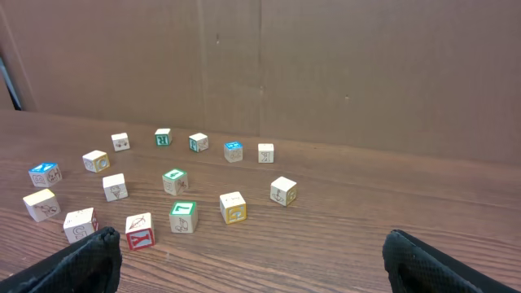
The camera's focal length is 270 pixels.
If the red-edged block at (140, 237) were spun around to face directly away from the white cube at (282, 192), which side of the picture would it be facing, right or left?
left
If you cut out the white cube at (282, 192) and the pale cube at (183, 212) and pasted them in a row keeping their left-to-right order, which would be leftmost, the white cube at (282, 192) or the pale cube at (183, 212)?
the pale cube
